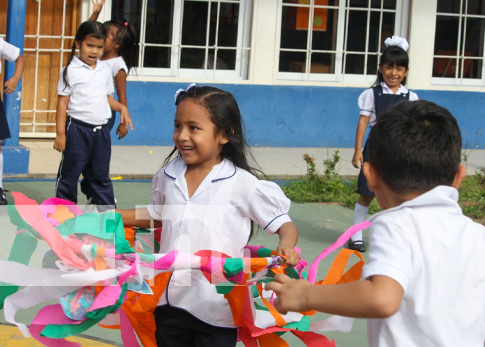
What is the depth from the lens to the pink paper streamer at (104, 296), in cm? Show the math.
Edges: (87, 310), (121, 286)
Real size across the view ≈ 12.4 cm
Apparent size = √((121 − 87)² + (310 − 286)²) = 42 px
Focal length ≈ 800 px
Depth = focal length × real size ÷ apparent size = 800 × 12.4 ÷ 42 = 236.2 cm
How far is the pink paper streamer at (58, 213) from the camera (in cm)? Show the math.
Edges: (45, 219), (76, 204)
Real size across the view ≈ 11.7 cm
Apparent size = √((76 − 45)² + (219 − 204)²) = 34 px
Depth = focal length × real size ÷ apparent size = 800 × 11.7 ÷ 34 = 275.3 cm
